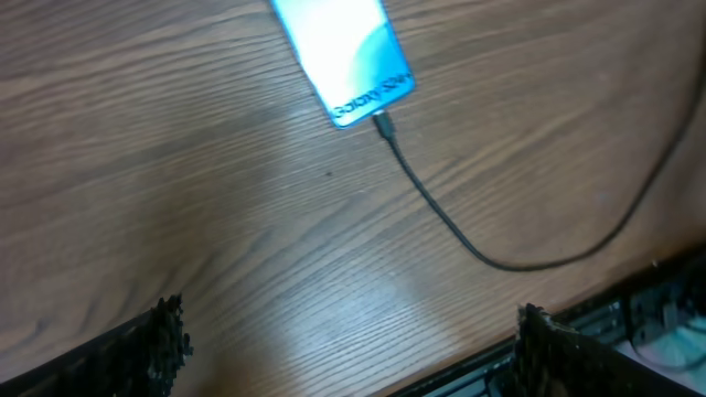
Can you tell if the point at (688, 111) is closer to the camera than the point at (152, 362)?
No
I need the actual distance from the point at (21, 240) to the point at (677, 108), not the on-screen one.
About 60.6 cm
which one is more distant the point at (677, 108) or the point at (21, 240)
The point at (677, 108)
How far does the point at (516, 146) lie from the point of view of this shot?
About 33.6 cm
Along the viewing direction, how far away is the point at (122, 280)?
About 27.9 cm
